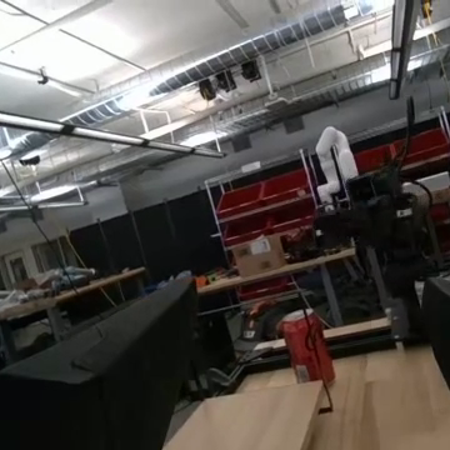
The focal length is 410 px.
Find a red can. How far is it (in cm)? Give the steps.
Position in the image: (303, 331)
Edge pixels: (290, 352), (325, 343)
Size in pixels = √((325 - 290)² + (352 - 343)²) = 36 px
Real size ≈ 5.9 cm
Depth = focal length · real size / size in pixels = 410 · 5.9 / 36 = 67.2 cm
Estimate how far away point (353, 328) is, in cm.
87.4
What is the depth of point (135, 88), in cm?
369.5
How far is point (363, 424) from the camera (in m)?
0.522
